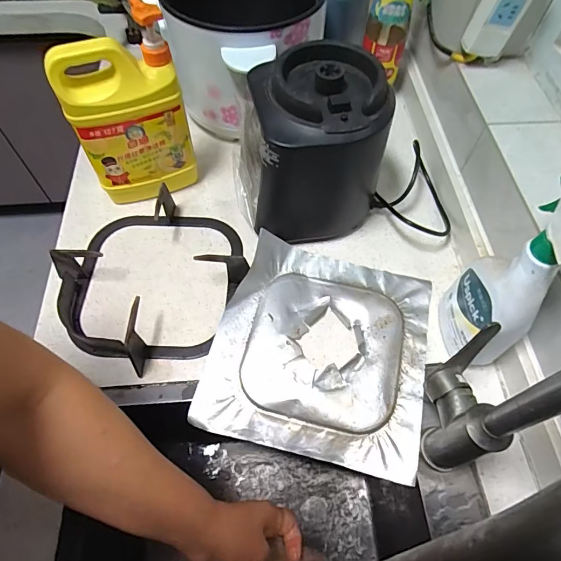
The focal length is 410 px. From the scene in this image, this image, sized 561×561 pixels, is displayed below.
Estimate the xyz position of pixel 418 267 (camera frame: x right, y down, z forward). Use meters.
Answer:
(0.197, -0.019, 0.577)

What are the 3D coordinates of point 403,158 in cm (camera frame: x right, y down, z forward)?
(21.4, -21.2, 70.4)

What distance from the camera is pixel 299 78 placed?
491mm

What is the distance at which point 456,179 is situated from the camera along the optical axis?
23.52 inches

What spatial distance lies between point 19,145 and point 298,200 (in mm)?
1321

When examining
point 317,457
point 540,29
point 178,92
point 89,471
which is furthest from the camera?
point 540,29

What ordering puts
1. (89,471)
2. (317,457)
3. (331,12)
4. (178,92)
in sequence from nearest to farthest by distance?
(89,471) < (317,457) < (178,92) < (331,12)

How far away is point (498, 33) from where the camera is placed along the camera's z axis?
553 millimetres

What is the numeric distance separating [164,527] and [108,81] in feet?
1.616

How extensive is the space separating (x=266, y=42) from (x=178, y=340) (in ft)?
1.384

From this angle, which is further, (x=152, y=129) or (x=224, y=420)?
(x=152, y=129)

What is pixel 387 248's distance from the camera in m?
0.591

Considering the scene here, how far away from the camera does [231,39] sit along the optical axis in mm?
560

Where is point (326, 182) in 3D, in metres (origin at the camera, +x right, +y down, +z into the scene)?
(0.059, -0.127, 0.521)

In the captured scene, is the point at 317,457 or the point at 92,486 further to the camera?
the point at 317,457

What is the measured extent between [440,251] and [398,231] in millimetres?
67

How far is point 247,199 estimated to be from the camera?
1.901ft

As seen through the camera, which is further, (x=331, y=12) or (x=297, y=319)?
(x=331, y=12)

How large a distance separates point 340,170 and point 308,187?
4.5 cm

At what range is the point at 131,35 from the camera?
0.996 meters

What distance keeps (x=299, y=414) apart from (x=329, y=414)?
3.5 cm

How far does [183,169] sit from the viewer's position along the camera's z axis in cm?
60.8

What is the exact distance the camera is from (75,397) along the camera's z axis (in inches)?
12.60
